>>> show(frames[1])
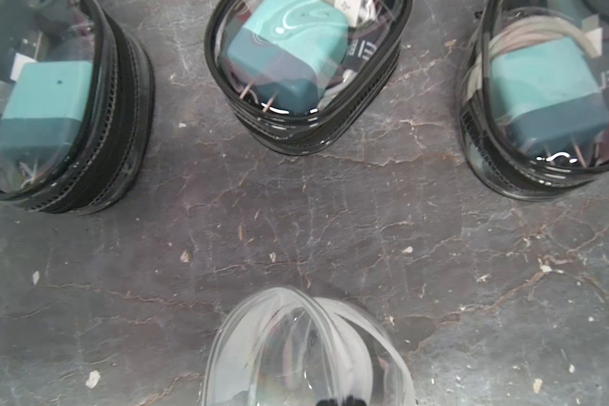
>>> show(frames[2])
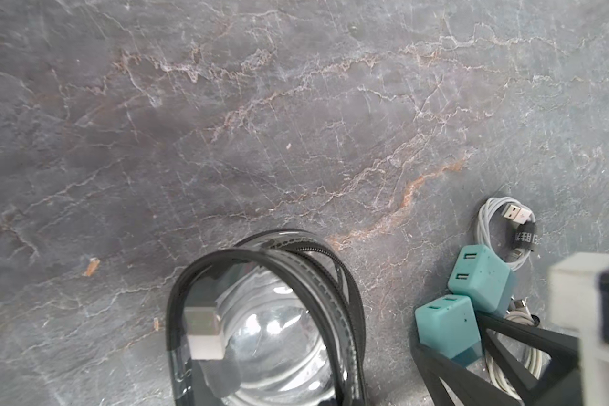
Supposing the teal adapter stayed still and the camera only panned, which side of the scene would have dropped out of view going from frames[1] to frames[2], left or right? right
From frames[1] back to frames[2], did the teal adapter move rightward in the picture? yes
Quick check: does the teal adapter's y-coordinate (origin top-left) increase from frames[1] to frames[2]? yes
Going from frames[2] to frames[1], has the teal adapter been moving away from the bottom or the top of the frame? the bottom
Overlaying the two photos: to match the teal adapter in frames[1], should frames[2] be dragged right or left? left
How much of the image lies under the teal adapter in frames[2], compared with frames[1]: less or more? less
